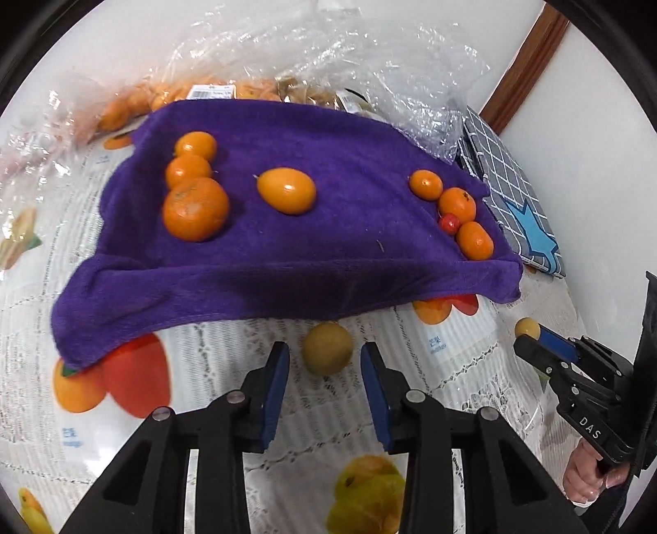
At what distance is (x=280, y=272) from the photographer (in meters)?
0.11

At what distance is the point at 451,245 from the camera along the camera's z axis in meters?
0.21

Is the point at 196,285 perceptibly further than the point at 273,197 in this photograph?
No

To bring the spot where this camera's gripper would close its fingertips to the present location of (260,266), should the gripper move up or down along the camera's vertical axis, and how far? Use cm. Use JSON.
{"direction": "up", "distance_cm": 4.3}

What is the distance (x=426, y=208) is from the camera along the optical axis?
9.25 inches

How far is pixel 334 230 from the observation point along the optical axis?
0.18 meters

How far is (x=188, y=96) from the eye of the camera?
0.20 meters

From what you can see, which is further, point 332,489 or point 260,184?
point 260,184

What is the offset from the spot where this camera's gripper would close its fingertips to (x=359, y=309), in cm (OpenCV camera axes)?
(2.2, -2.0, 2.2)

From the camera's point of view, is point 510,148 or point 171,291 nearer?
point 171,291

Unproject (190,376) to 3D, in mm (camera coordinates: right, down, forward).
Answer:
(-69, 47, 111)

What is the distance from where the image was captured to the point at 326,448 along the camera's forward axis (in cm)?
11.3

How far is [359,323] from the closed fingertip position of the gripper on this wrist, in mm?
36

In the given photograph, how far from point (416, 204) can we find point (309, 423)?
0.20 m

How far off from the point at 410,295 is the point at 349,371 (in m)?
0.07

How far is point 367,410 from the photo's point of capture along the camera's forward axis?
0.426ft

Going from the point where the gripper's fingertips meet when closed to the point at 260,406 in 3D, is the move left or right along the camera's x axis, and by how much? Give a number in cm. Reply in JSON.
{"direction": "left", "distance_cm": 2.0}

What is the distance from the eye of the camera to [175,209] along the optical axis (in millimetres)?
120

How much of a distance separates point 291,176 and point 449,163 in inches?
8.49

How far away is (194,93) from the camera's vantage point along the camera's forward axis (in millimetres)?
200

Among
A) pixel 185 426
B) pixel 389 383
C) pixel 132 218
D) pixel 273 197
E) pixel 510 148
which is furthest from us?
pixel 510 148

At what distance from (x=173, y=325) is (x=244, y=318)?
4.1 centimetres

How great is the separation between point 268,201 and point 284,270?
0.07 metres

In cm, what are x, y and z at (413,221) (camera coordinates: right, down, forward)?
(8.2, -5.8, 21.6)

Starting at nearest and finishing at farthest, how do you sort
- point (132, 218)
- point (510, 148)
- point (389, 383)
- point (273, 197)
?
point (389, 383), point (132, 218), point (273, 197), point (510, 148)

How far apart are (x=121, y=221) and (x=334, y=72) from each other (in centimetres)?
29.1

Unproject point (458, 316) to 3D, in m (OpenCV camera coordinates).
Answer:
(0.111, 0.026, 0.186)
